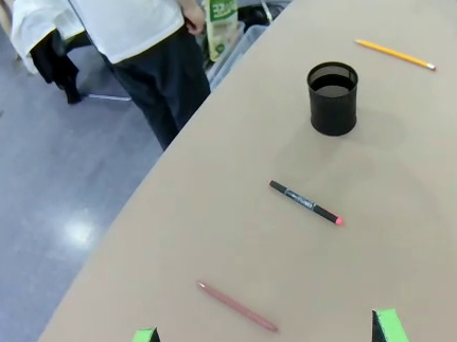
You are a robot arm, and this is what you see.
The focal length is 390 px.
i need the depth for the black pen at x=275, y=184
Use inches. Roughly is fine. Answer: 25 inches.
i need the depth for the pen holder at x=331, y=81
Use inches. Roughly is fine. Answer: 25 inches.
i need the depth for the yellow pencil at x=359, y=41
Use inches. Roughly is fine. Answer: 29 inches.
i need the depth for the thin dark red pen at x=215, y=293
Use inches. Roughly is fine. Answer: 22 inches.
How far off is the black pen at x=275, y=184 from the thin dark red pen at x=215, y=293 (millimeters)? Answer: 199 millimeters.
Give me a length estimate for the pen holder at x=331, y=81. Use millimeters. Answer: 126 millimeters.
